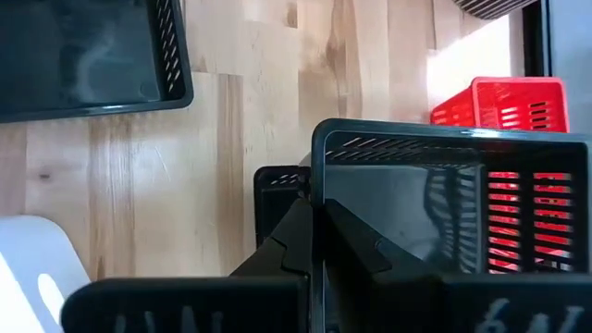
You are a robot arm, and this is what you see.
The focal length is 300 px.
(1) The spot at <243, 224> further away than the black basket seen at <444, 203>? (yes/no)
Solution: yes
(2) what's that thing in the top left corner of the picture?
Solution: it's a black plastic basket or tray with slotted sides, partly cut off by the edge of the photo.
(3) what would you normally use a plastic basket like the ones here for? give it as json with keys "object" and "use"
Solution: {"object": "plastic basket", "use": "storing and organizing small items"}
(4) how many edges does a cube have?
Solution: 12 edges
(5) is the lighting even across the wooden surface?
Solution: no, there's a bright, washed-out patch of glare toward the upper right.
